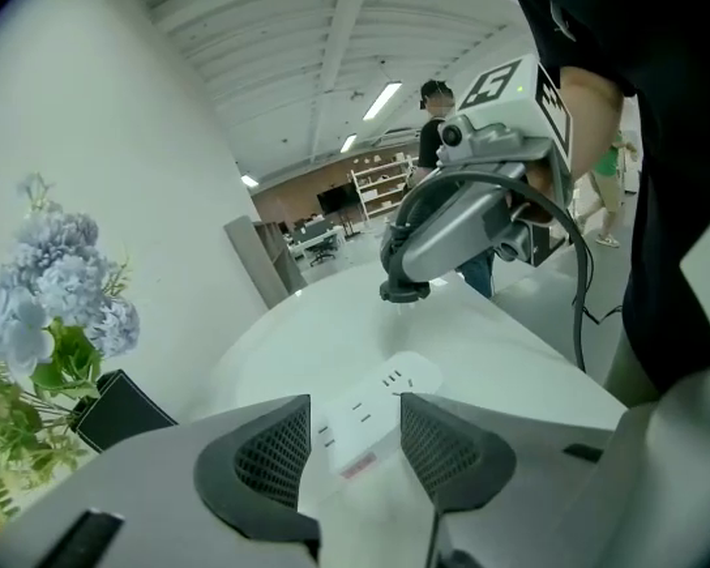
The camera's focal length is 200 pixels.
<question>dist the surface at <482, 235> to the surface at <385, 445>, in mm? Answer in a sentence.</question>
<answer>The surface at <385, 445> lies at a distance from the surface at <482, 235> of about 158 millimeters.</answer>
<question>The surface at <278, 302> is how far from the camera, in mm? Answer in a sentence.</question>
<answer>Seen from the camera, the surface at <278, 302> lies at a depth of 1080 millimeters.</answer>
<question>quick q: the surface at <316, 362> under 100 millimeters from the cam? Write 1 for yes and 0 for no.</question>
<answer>0</answer>
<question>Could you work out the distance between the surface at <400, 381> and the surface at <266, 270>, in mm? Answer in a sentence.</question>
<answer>The surface at <400, 381> and the surface at <266, 270> are 1010 millimeters apart.</answer>
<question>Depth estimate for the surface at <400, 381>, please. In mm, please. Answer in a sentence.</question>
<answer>From the viewpoint of this photo, the surface at <400, 381> is 147 millimeters away.</answer>
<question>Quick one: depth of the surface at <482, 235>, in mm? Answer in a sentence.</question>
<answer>The camera sees the surface at <482, 235> at a depth of 106 millimeters.</answer>
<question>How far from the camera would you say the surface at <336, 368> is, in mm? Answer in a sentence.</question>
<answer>The distance between the lens and the surface at <336, 368> is 229 millimeters.</answer>
